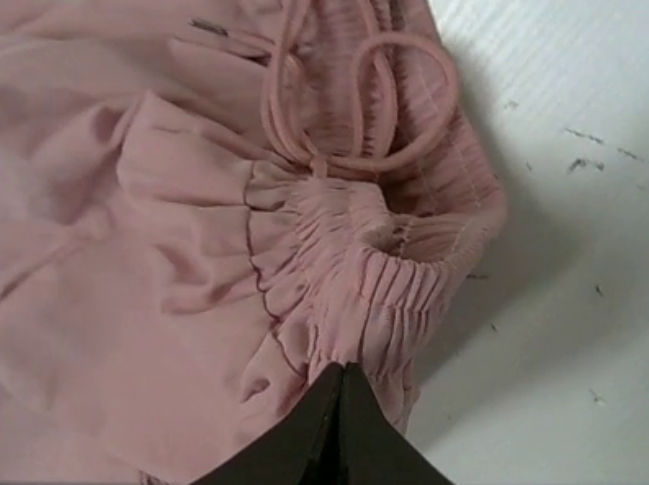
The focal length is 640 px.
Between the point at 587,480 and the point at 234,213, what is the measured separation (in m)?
0.206

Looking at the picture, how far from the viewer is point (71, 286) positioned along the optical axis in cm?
36.2

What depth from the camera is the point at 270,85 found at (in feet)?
0.876

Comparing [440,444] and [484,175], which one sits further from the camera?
[440,444]

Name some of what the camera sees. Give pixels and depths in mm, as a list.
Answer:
- drawstring (353,85): 274 mm
- elastic waistband (401,289): 166 mm

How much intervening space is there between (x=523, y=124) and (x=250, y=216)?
12.2cm

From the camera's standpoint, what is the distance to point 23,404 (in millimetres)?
392

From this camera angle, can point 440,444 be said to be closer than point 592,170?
No

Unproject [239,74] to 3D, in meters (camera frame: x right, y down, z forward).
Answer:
(-0.036, -0.072, 0.288)

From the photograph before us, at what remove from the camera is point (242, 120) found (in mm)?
287

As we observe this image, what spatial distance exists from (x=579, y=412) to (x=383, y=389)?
15.9 cm

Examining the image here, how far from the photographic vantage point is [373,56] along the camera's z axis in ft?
0.901

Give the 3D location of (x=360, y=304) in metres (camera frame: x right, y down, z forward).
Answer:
(0.010, 0.016, 0.167)

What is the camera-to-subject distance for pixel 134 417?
1.191 feet

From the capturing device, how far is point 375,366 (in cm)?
16.6

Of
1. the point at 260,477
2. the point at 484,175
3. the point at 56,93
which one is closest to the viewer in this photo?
the point at 260,477

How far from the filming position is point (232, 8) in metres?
0.289

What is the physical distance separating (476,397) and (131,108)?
0.688 ft
